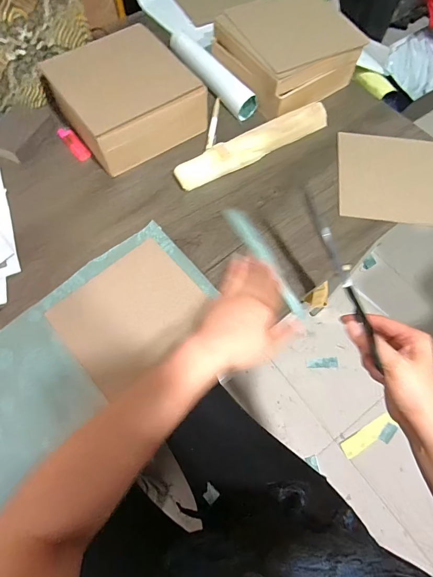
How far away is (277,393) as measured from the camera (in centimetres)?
112.6

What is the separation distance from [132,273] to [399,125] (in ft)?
1.822

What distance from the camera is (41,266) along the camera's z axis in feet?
1.650

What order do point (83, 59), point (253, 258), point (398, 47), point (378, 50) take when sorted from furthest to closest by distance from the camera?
point (398, 47) > point (378, 50) > point (83, 59) > point (253, 258)

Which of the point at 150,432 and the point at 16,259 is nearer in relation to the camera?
the point at 150,432

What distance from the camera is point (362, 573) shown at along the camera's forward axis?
232 millimetres

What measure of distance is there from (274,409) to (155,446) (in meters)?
0.844

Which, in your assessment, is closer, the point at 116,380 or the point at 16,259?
the point at 116,380

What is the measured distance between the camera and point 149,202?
0.549 m

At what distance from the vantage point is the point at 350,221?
0.538m

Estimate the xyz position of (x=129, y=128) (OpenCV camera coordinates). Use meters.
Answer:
(-0.131, -0.240, 0.523)

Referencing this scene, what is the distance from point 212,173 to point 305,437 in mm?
869

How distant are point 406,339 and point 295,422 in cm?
81.0

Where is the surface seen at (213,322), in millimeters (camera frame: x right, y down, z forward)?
(-4, 38, 398)

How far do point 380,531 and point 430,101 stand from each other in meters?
1.711

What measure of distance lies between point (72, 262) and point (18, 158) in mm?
217

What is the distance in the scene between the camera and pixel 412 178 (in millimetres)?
572

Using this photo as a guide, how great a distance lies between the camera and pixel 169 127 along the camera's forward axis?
559mm

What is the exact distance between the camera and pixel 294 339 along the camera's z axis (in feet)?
3.797

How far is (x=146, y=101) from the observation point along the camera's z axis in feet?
1.959

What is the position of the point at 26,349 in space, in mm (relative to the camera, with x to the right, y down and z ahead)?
(-243, 78, 446)

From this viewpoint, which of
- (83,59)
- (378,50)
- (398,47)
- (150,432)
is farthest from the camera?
(398,47)

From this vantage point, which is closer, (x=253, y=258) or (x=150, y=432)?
(x=150, y=432)
